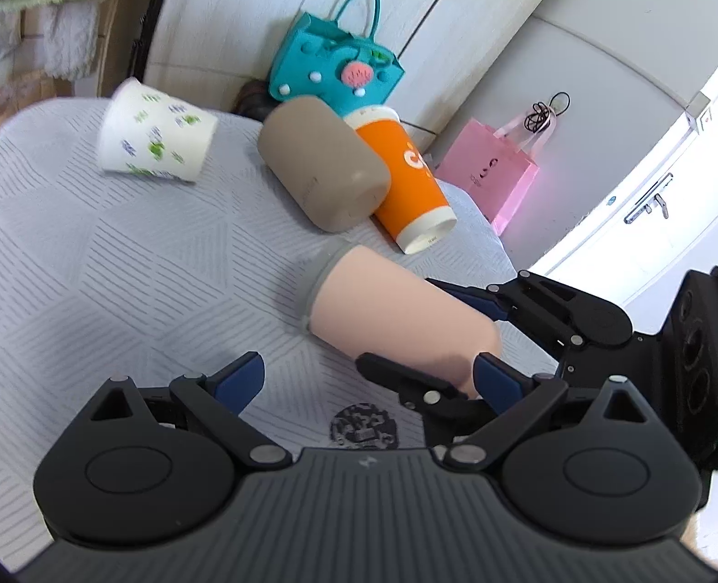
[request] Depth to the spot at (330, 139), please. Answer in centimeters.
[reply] 23.9 centimeters
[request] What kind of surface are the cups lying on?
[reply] They are lying on a light grey surface patterned with geometric stripes.
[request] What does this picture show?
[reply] A black gripper closes around a pale pink cup on a table where other cups are lying on their sides.
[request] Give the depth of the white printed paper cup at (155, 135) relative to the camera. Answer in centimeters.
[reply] 17.6 centimeters
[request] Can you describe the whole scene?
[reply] Several cups lie on their sides on a grey patterned tabletop, including a white one with a green print, a taupe one and an orange one. A black gripper in the foreground has its jaws around a pale pink cup. Behind the table are a teal bag with a pink pom-pom, a pink bag hanging up, and a white door with a metal handle.
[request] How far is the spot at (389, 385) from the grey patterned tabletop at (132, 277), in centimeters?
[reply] 15.8 centimeters
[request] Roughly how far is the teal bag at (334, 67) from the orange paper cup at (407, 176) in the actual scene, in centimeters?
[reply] 55.2 centimeters
